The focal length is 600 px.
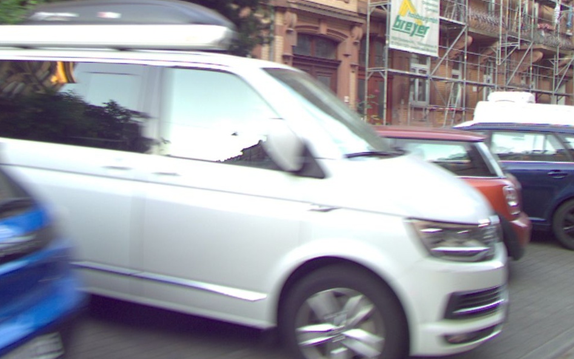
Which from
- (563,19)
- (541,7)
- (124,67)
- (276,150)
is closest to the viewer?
(276,150)

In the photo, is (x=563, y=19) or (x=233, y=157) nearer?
(x=233, y=157)

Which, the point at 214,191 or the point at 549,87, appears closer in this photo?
the point at 214,191

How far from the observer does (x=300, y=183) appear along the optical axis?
3611 mm

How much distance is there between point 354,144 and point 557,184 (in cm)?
503

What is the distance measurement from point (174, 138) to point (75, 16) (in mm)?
1508

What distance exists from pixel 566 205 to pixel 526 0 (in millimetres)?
22803

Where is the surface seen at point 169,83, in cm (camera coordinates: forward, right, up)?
(385, -78, 60)

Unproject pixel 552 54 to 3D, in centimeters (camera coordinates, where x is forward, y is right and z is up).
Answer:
(2956, 1255, 581)

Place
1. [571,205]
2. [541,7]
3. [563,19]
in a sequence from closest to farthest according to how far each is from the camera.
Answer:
[571,205] → [541,7] → [563,19]

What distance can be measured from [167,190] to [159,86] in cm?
67

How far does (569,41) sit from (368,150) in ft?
94.3

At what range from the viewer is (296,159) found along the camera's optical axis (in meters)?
3.48

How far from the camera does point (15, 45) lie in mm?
4333

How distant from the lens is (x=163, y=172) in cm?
383

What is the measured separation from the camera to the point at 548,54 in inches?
1171

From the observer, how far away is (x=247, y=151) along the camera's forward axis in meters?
3.85

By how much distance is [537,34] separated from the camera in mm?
27106

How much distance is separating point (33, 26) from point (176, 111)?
1.32 metres

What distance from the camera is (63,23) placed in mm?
4433

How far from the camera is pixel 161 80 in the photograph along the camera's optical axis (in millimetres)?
3851

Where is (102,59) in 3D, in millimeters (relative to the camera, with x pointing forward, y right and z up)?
(4064, -1296, 803)

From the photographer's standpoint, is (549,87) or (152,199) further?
(549,87)
